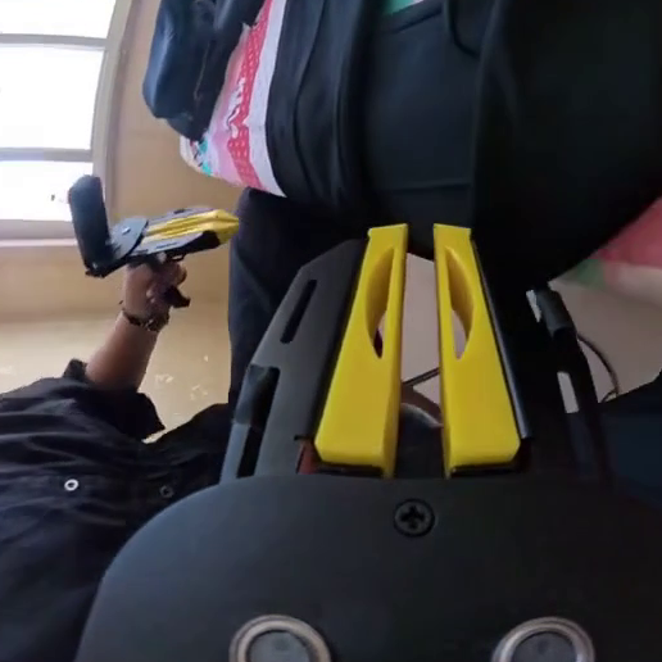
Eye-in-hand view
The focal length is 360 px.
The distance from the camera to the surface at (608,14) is 9.1 centimetres.
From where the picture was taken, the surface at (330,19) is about 28.5 centimetres away.
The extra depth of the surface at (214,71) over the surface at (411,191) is 36.7 centimetres.
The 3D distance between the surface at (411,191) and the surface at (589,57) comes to 17.0 centimetres.
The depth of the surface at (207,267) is 178.3 centimetres.
